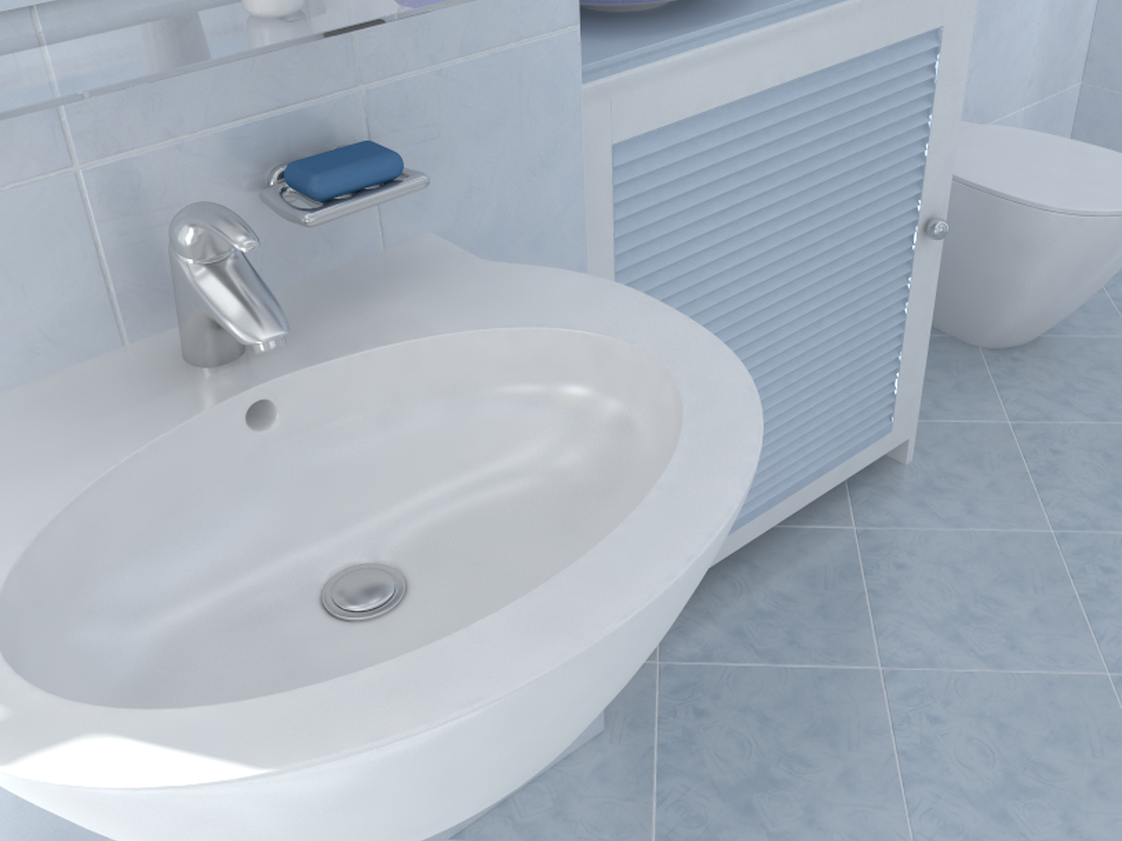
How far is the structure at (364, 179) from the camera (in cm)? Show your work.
Opposite edges: (263, 201), (400, 158)
Real span ≈ 12.2 cm
Span in pixels = sqrt((400 - 263)^2 + (201 - 158)^2) = 144 px
Focal length ≈ 1220 px
Depth = focal length * real span / span in pixels = 1220 * 12.2 / 144 = 103.4 cm
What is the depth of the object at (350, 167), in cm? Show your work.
Opposite edges: (289, 186), (400, 154)
Real span ≈ 9.6 cm
Span in pixels = sqrt((400 - 289)^2 + (186 - 154)^2) = 116 px
Depth = focal length * real span / span in pixels = 1220 * 9.6 / 116 = 101.0 cm
